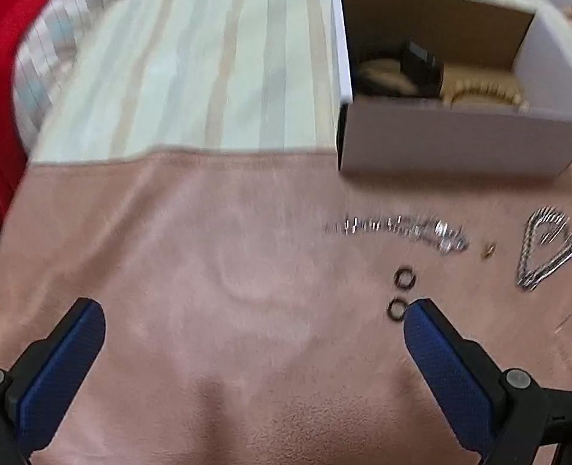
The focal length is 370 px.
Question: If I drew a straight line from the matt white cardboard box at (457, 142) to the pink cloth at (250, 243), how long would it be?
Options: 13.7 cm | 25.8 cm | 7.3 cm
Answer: 13.7 cm

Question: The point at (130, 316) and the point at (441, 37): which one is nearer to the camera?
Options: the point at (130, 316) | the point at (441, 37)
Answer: the point at (130, 316)

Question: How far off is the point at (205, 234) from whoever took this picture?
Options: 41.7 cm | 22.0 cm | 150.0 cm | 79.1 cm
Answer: 22.0 cm

